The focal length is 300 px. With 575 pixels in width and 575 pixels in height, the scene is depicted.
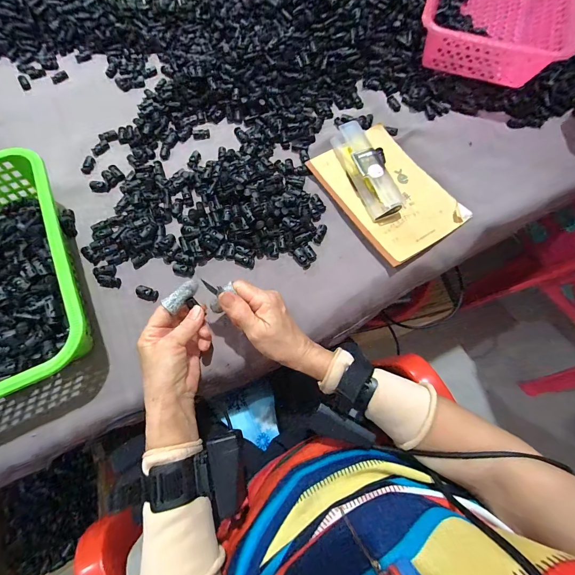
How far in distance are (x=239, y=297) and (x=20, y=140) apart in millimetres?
470

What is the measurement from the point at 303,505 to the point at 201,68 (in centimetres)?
62.7

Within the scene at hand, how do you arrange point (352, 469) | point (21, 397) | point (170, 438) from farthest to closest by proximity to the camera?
point (21, 397)
point (352, 469)
point (170, 438)

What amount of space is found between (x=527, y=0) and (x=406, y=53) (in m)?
0.248

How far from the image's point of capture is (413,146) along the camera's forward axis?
465mm

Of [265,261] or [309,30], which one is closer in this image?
[265,261]

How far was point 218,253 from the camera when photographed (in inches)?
16.27

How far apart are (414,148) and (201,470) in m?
0.509

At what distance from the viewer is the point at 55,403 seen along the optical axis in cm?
34.7

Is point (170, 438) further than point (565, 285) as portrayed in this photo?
No

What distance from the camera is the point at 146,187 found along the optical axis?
0.435 meters

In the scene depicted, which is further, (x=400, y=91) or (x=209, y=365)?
(x=400, y=91)

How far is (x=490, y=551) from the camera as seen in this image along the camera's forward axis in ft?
0.670

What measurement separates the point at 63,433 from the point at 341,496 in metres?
0.305

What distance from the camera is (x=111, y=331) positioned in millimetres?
377

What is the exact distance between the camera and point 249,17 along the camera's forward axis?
531mm

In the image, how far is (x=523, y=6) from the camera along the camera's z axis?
533 millimetres

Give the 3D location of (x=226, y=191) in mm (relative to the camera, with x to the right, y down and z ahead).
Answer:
(-88, -139, 431)

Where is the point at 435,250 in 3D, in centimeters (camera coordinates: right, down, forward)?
(20.5, -5.2, 42.6)

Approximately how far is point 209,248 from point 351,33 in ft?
1.451

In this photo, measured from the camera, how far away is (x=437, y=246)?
427 millimetres

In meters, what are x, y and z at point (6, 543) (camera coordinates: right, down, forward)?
(-0.544, 0.493, 0.580)

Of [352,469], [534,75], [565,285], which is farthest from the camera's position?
[565,285]
